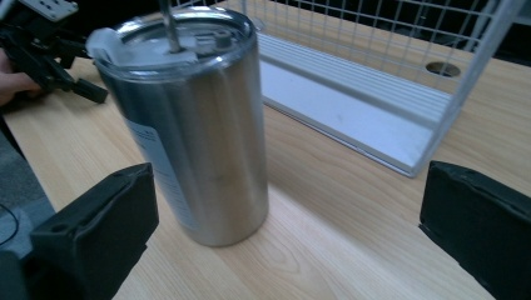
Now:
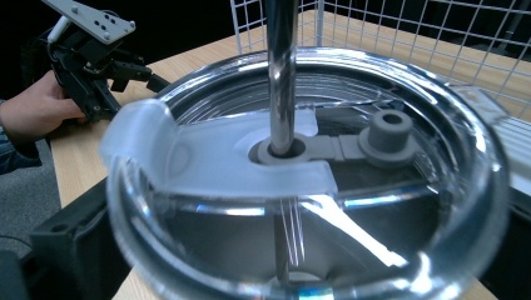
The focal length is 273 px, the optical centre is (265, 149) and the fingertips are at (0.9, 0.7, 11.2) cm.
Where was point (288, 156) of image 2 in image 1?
[179, 52]
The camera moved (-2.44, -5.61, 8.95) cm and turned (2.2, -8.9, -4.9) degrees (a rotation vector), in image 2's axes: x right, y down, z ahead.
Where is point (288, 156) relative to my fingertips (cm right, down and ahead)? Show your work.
Same point in image 1: (179, 52)
Lens distortion: small
Corrected for the turn = (179, 52) rotated by (-2.2, 8.9, 4.9) degrees = (232, 62)
Parallax in y = 62 − 156 = -94 px
Pixels from centre = 62 − 149 = -87 px
Depth = (focal length × move down − pixels from centre × move ahead) / parallax = (273 × (-5.61) − (-87) × 8.95) / (-94) = (-1531.53 − (-778.65)) / (-94) = -752.88 / (-94) = 8.0 cm
Right of the camera = (x − centre x) × depth / focal length = (288 − 265) × 8.0 / 273 = 0.7 cm
Down from the camera = (y − centre y) × depth / focal length = (156 − 149) × 8.0 / 273 = 0.2 cm
Offset = (right, down, depth) − fingertips = (0.7, 0.2, 8.0) − (0.9, 0.7, 11.2) = (-0.2, -0.5, -3.2) cm
If I closed now, would that point be between the fingertips? maybe
